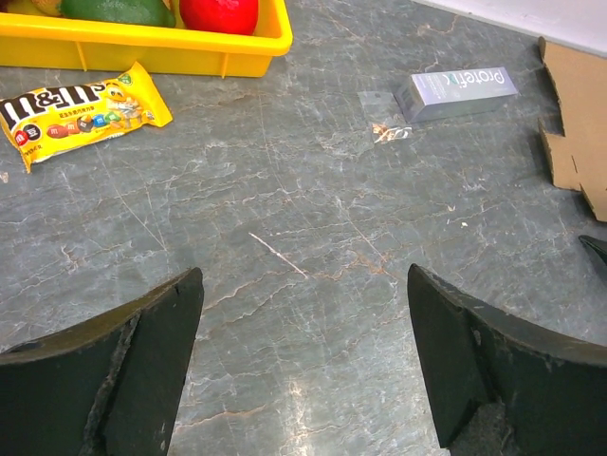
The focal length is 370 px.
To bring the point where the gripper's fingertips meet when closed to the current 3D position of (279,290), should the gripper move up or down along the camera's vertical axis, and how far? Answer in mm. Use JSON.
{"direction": "down", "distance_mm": 36}

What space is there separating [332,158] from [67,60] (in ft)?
0.855

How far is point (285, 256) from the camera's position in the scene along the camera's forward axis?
0.351 m

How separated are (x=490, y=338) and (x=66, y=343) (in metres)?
0.091

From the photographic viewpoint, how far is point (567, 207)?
512 mm

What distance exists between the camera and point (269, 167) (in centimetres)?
37.5

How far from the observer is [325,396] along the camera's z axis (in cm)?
32.2

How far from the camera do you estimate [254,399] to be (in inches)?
11.91

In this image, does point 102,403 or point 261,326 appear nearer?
point 102,403

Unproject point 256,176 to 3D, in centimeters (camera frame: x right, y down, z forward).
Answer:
(-5.2, -5.2, 36.8)

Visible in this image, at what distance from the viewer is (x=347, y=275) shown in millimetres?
366

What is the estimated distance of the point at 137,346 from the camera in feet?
0.301

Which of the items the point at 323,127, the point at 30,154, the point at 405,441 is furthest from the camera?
the point at 323,127

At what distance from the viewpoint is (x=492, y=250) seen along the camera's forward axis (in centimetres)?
44.0

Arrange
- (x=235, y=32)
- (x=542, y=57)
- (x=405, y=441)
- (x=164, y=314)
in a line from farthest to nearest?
(x=542, y=57) > (x=235, y=32) > (x=405, y=441) > (x=164, y=314)

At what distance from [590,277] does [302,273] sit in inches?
15.66

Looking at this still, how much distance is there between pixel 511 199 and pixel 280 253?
1.059 feet

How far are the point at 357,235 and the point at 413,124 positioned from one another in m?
0.176

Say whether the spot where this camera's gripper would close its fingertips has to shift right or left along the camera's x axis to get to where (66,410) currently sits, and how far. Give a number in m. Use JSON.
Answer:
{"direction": "left", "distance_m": 0.041}

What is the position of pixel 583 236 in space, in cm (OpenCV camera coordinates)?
(37.4, 1.0, 50.2)

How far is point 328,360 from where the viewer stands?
0.333 m

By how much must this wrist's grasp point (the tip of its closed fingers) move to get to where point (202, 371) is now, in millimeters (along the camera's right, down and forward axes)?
(-83, 95, 147)

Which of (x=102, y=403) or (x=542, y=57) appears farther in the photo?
(x=542, y=57)

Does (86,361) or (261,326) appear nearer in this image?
(86,361)

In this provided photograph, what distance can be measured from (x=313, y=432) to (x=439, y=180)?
1.011 feet

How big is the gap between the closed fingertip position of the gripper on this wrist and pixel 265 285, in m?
0.193

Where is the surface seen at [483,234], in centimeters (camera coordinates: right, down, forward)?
(20.8, 0.6, 44.3)
